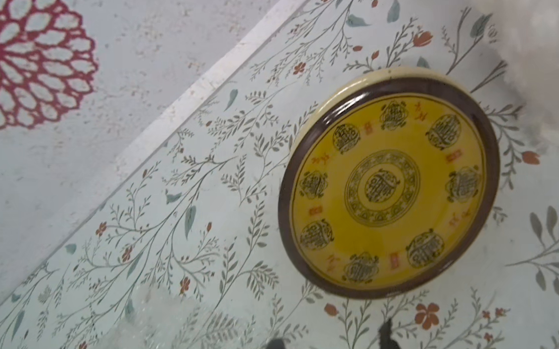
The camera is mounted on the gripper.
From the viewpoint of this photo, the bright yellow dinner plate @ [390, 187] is 21.6 cm away.
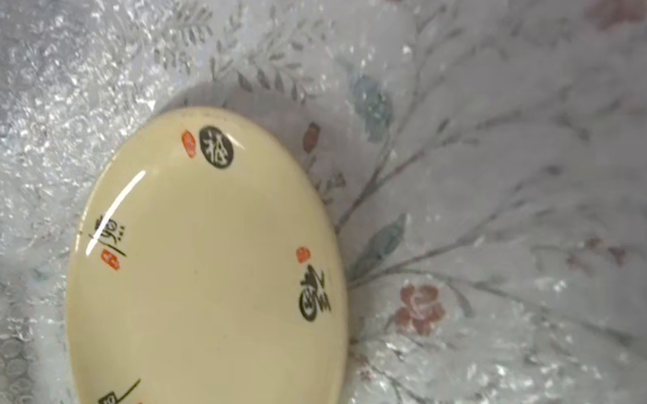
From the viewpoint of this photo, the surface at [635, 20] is 14.8 cm away.
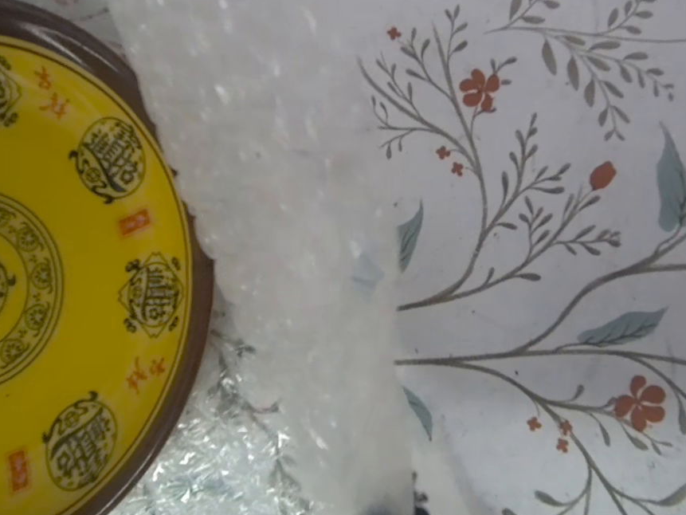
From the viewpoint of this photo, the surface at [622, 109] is 16.7 cm away.
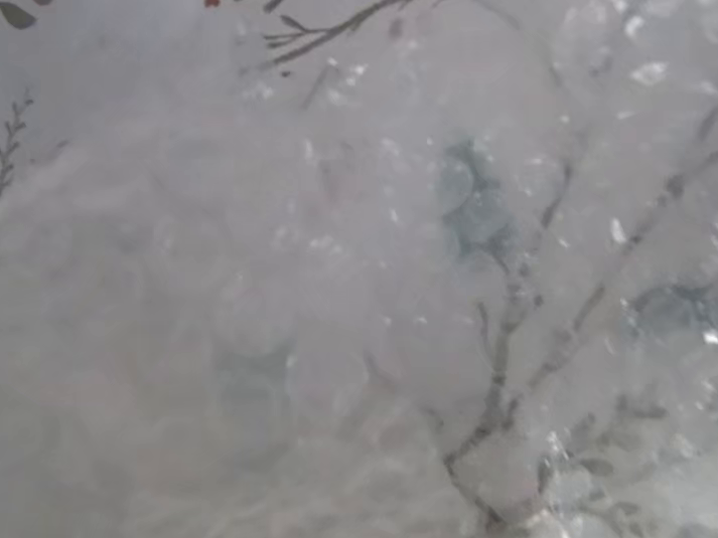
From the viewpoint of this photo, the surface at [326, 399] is 14.1 cm away.
